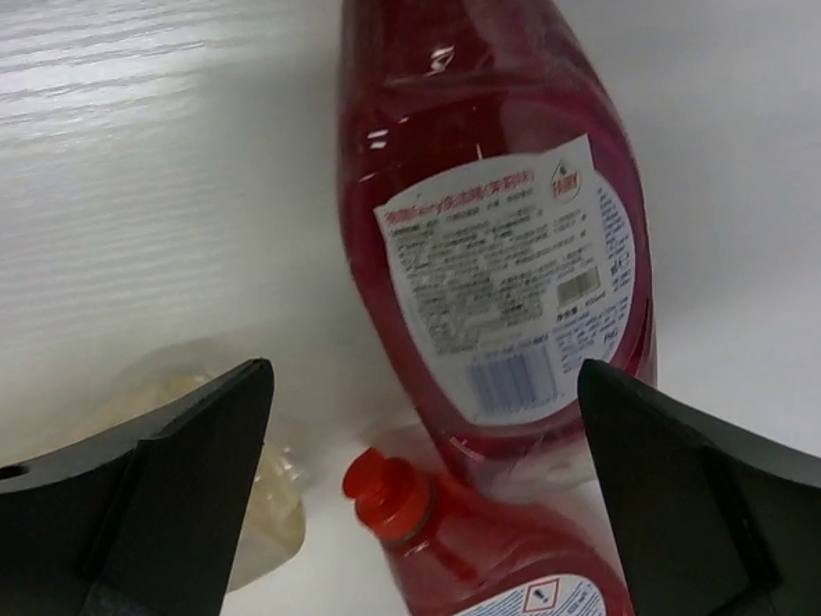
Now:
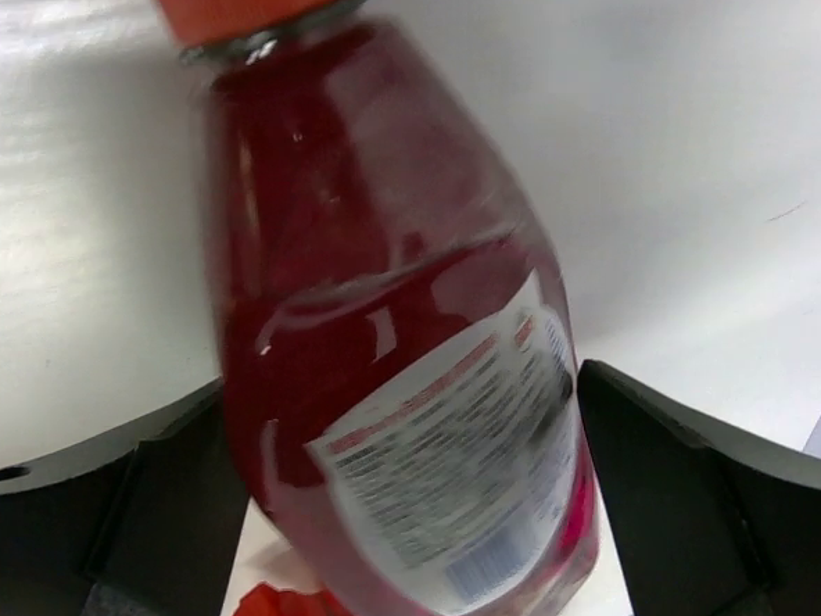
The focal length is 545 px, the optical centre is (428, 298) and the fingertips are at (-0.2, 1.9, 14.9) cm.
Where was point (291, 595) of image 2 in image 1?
[395, 466]
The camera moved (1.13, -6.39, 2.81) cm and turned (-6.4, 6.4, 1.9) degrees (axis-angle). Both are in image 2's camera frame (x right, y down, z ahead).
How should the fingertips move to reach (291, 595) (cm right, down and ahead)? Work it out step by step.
Match in image 1: (395, 466)
Lens distortion: small
With the camera's turn undone = (395, 466) rotated by (6.4, -6.4, -1.9) degrees = (340, 405)
Parallax in y = 405 - 595 = -190 px
Pixels from centre = 405 - 298 = 107 px
Depth = (focal length * move down - pixels from centre * move ahead) / parallax = (545 * (-6.39) - 107 * 2.81) / (-190) = (-3482.55 - 300.67) / (-190) = -3783.22 / (-190) = 19.9 cm
Right of the camera ≈ -5.0 cm
Down from the camera ≈ 11.0 cm
Offset = (right, down, depth) - fingertips = (-5.0, 11.0, 19.9) - (-0.2, 1.9, 14.9) = (-4.8, 9.1, 5.0) cm
Would closing now pinch that exact spot? no
